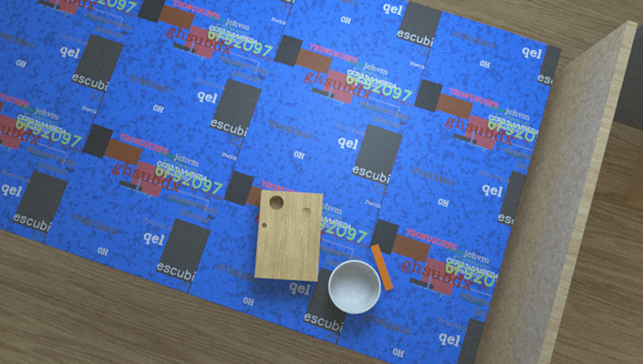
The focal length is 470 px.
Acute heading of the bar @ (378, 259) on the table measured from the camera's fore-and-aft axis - 20°
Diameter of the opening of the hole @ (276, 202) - 3 centimeters
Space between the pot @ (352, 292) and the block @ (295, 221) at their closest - 2 centimeters
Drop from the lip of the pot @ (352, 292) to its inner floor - 7 centimeters
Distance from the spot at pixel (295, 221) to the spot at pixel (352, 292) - 20 centimeters
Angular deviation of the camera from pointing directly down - 8°
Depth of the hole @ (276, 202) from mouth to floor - 3 centimeters
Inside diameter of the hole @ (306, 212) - 2 centimeters
